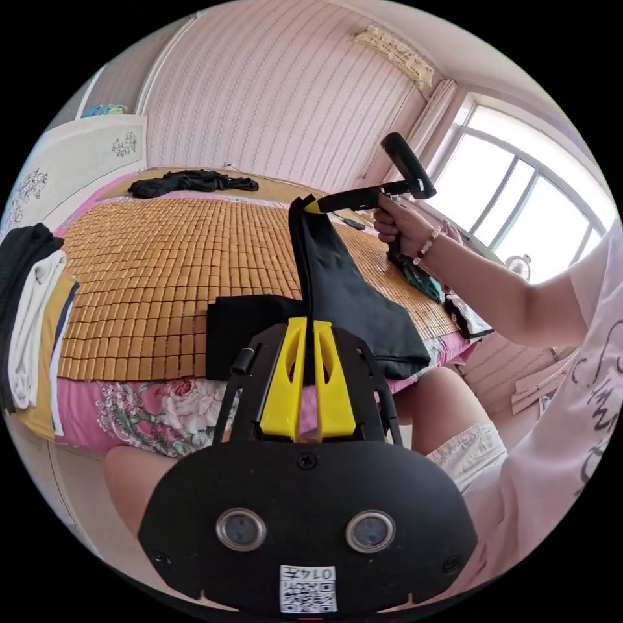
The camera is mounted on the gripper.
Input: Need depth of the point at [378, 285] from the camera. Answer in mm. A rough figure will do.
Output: Roughly 675 millimetres.
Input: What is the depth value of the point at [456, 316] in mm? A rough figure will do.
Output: Roughly 771 millimetres.
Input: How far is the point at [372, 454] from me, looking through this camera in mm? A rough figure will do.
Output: Roughly 47 millimetres.
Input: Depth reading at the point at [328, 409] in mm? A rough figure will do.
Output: Roughly 68 millimetres.
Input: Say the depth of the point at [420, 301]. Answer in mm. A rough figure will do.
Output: Roughly 757 millimetres.
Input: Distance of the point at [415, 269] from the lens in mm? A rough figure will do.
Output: Roughly 822 millimetres.
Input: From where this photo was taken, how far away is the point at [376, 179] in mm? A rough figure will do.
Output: Roughly 1929 millimetres.
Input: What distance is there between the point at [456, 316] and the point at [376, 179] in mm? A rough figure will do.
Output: Roughly 2164 millimetres.
